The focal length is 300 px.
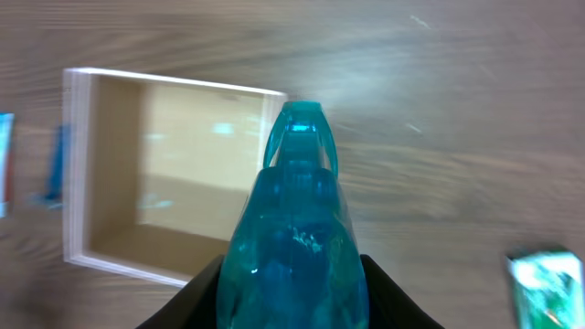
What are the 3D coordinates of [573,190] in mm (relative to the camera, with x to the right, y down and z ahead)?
(291, 28, 302)

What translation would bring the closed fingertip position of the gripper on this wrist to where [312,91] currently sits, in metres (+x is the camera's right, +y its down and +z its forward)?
(0.025, -0.114, 0.232)

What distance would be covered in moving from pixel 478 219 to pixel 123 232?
1.333 feet

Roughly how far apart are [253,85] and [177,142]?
0.116m

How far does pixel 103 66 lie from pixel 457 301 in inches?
19.87

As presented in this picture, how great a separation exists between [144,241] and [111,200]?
6.0 centimetres

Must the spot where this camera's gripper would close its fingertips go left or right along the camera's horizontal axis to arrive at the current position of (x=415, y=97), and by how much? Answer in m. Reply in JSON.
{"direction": "right", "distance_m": 0.132}

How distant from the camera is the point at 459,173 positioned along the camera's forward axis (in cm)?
31.6

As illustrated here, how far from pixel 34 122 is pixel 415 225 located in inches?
19.57

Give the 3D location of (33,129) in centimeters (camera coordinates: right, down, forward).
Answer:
(-34.0, -4.5, 38.9)

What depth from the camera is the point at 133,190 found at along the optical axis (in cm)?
36.9

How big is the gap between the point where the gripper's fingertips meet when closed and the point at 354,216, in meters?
0.259

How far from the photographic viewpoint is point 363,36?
310 mm

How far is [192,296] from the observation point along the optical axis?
66 mm

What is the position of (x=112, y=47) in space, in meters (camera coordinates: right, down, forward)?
(-0.214, -0.139, 0.355)

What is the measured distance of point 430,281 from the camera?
13.36 inches

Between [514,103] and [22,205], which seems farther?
[22,205]

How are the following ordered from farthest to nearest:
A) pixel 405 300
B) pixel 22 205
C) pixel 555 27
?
pixel 22 205, pixel 555 27, pixel 405 300

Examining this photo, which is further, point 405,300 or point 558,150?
point 558,150

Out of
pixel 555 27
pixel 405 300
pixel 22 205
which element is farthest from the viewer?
pixel 22 205

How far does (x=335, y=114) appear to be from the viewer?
1.072 ft

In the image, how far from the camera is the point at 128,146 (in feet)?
1.139

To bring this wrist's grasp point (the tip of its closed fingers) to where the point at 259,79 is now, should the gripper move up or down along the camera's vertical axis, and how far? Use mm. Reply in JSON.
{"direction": "up", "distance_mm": 129}

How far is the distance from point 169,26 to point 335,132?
226 mm

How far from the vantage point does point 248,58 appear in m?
0.332

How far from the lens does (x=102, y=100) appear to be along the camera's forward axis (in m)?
0.299

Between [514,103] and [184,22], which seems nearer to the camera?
[514,103]
